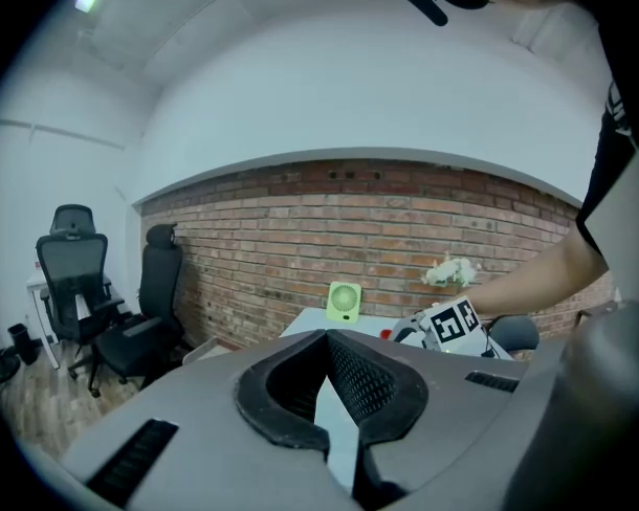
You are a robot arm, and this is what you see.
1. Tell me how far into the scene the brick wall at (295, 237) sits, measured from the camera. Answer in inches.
29 in
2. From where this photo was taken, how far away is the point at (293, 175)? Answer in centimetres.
71 cm
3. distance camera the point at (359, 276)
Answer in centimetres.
67 cm
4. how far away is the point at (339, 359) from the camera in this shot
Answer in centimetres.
9 cm
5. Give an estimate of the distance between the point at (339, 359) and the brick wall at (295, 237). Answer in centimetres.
67 cm
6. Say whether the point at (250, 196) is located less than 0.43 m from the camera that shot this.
Nope
